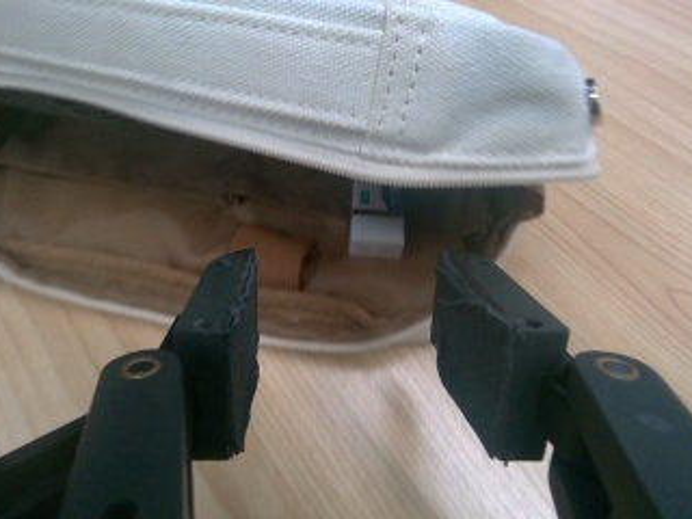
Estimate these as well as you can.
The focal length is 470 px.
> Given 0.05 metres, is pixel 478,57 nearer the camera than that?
Nope.
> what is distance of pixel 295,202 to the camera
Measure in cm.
I'd estimate 17.4 centimetres.
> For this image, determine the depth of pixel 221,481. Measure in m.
Depth: 0.137 metres.
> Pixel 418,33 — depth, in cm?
Around 9.5 centimetres.
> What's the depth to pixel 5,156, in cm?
Estimated at 18.3 centimetres.
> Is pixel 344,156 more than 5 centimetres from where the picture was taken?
Yep.
